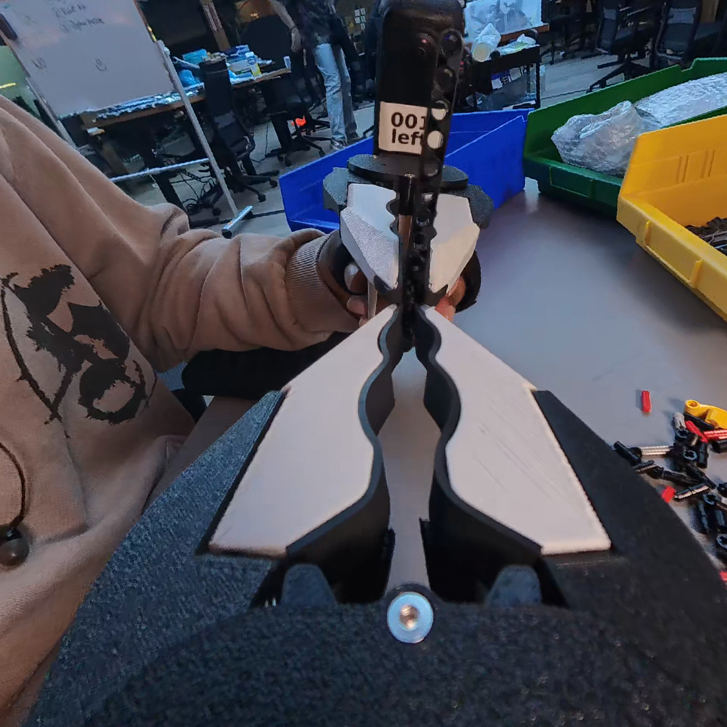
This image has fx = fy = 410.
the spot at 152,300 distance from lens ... 39 cm.
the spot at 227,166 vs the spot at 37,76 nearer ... The spot at 37,76.
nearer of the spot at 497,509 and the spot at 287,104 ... The spot at 497,509.
